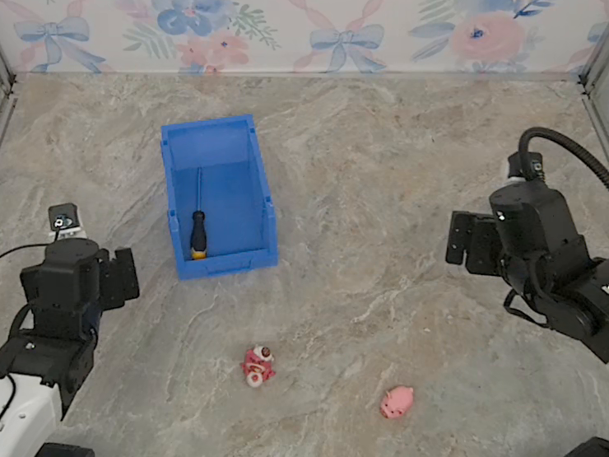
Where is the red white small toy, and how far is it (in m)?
(258, 367), 0.829 m
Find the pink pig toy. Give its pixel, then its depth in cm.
(397, 403), 82.3 cm
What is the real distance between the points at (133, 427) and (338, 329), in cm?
31.5
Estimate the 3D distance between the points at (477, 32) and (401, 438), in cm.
74.6
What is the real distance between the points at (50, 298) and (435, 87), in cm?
84.9
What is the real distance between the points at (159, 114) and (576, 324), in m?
0.82
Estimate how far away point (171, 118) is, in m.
1.16
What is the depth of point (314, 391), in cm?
85.3
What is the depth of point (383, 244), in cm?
99.6
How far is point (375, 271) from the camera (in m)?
0.97
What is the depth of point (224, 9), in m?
1.14
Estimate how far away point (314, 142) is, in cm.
113.0
